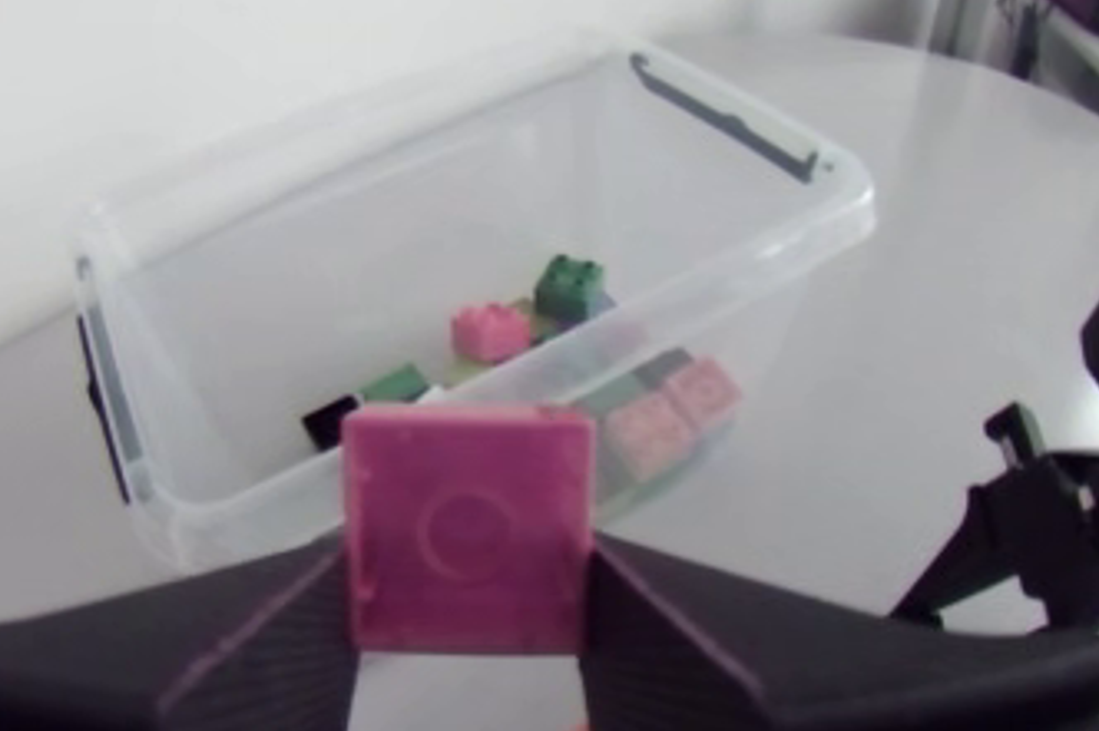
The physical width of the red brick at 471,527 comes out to 3.0cm.
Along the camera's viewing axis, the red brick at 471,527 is 9.0cm out.
